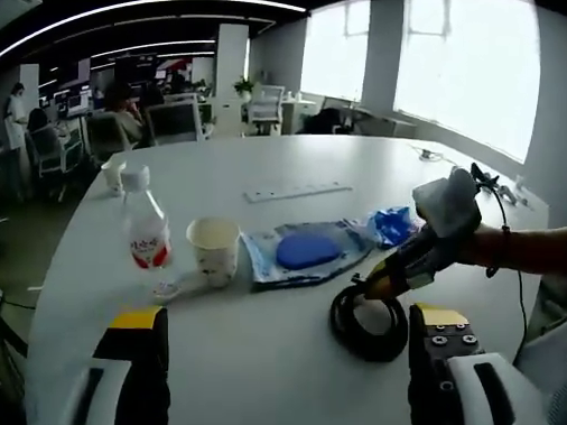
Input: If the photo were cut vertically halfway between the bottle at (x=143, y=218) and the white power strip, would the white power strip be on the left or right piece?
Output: right
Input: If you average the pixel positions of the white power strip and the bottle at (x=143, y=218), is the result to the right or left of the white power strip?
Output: left
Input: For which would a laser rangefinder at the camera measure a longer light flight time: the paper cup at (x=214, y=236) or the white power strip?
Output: the white power strip
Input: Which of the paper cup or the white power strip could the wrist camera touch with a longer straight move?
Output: the white power strip
